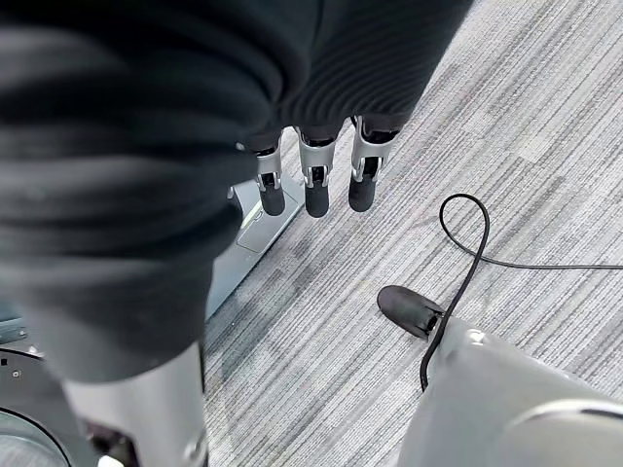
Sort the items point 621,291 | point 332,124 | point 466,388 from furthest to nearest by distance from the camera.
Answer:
point 621,291 > point 466,388 > point 332,124

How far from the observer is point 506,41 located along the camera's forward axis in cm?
57.0

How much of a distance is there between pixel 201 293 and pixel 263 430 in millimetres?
644

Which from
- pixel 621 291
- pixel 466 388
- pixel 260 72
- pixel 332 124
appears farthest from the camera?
pixel 621 291

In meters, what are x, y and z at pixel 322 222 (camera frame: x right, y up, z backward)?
(0.054, 0.054, -0.636)

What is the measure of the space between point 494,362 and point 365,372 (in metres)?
0.354

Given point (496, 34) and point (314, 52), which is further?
point (496, 34)

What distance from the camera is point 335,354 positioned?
581 millimetres

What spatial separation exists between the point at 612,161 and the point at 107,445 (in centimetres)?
72.2

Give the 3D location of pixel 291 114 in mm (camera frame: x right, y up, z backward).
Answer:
(-1, 38, -87)

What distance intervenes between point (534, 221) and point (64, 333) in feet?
2.100

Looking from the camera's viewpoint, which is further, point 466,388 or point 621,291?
point 621,291

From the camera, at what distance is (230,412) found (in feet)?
2.108

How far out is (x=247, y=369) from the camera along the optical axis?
2.113 ft

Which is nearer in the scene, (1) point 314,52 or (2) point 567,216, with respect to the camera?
(1) point 314,52

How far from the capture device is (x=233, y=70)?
0.175 feet

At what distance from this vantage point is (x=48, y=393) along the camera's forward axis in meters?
0.384

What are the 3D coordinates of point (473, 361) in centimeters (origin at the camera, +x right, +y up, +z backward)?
(15.0, -9.6, -26.1)

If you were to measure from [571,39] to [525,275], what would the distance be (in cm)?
43.3

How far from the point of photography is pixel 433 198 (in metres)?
0.568

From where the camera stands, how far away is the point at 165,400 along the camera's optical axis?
70 mm

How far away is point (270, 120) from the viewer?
82 millimetres

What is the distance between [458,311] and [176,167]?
1.873ft
